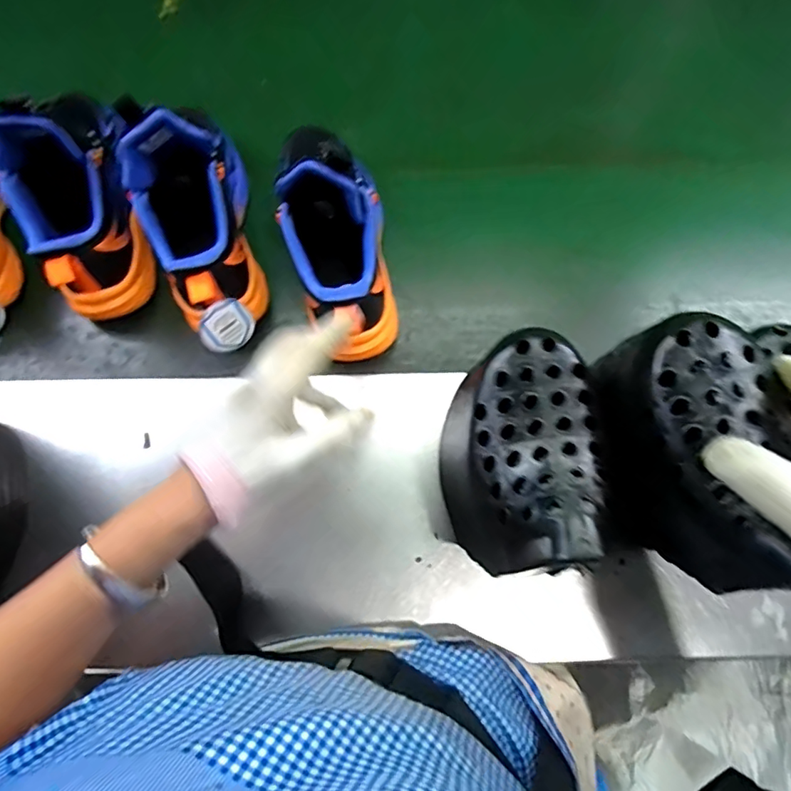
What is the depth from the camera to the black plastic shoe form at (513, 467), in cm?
31.5
